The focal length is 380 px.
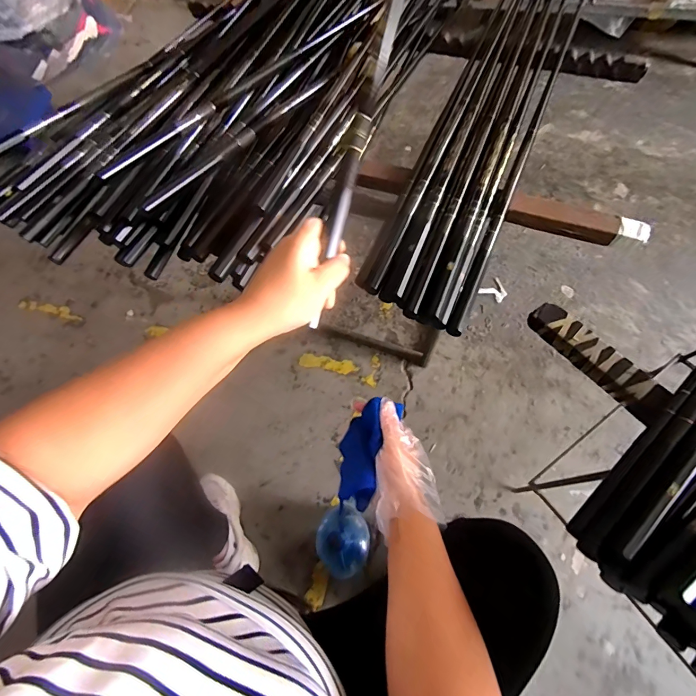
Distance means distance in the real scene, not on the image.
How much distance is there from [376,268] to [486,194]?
197 mm

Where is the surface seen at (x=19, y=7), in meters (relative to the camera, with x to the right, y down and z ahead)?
(-1.274, -1.319, 1.462)

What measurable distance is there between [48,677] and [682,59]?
223.5cm

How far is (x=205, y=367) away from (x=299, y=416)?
0.672 metres

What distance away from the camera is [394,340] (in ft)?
3.356

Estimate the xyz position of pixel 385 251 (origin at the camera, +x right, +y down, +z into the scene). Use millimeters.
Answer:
(48, -123, 483)

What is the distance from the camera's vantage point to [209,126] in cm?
57.9

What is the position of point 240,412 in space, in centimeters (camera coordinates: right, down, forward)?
(-27.1, 16.2, 95.0)

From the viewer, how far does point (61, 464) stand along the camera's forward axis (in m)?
0.264

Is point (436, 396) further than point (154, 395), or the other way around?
point (436, 396)

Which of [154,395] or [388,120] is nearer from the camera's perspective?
[154,395]

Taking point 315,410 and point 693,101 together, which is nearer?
point 315,410

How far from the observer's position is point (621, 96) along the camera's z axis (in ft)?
4.356

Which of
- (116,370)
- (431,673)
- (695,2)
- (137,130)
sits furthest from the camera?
(695,2)

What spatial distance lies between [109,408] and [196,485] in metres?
0.467

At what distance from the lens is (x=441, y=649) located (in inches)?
12.49

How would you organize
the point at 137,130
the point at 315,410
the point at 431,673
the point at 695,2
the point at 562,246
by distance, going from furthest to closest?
the point at 695,2 > the point at 562,246 > the point at 315,410 > the point at 137,130 > the point at 431,673

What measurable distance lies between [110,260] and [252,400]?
2.354 feet

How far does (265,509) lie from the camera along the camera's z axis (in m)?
0.854

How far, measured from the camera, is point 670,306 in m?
1.067

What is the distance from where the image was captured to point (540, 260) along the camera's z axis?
110.4 centimetres

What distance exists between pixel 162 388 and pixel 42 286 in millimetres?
1347

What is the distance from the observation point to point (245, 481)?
0.873 meters
